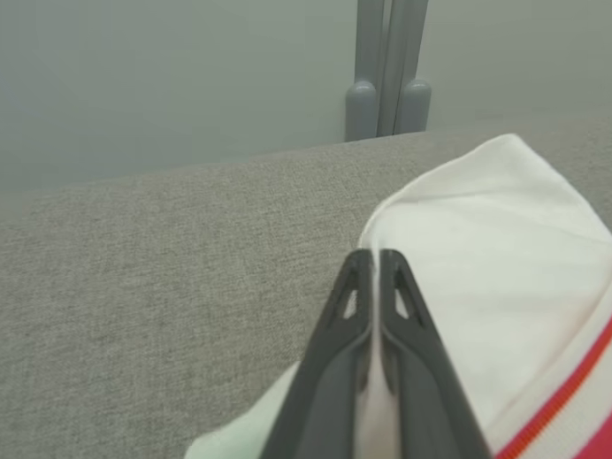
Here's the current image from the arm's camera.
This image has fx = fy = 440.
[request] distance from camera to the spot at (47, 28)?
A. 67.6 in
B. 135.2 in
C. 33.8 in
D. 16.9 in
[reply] D
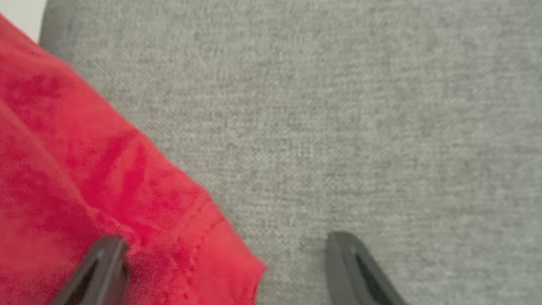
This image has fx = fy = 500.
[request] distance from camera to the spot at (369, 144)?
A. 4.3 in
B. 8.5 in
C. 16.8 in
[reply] A
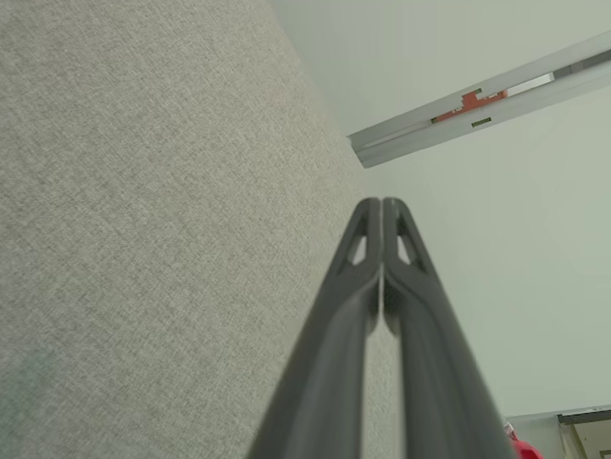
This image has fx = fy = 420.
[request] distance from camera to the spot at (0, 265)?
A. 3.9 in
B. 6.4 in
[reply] B
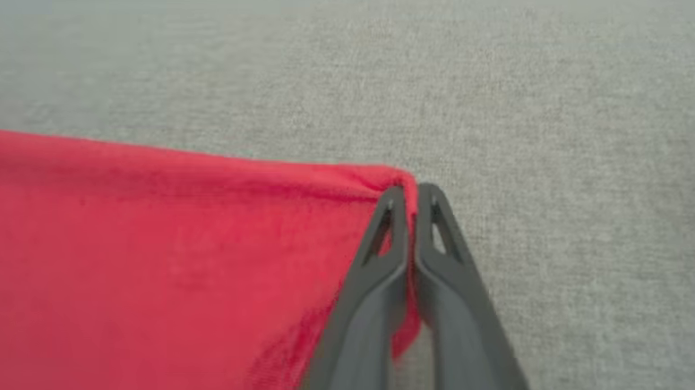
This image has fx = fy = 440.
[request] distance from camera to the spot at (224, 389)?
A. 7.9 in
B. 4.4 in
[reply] B
